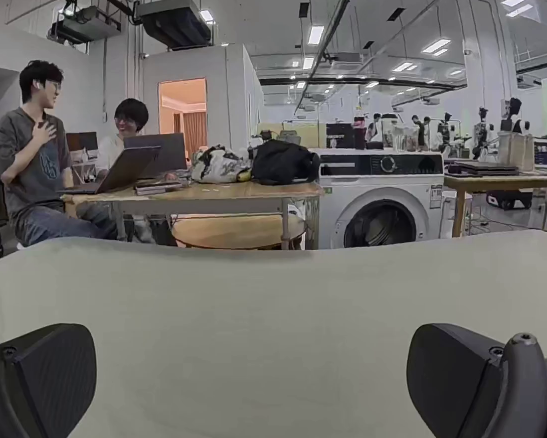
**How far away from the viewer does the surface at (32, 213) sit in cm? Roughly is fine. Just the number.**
96

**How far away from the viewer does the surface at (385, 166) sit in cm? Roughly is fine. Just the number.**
112

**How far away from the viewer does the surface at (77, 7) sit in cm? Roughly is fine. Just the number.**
332

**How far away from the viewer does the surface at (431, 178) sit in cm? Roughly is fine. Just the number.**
113

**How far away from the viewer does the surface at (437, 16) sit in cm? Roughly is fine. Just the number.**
526

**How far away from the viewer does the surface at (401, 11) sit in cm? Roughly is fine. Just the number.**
641

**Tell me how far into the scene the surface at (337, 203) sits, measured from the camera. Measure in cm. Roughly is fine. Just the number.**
116

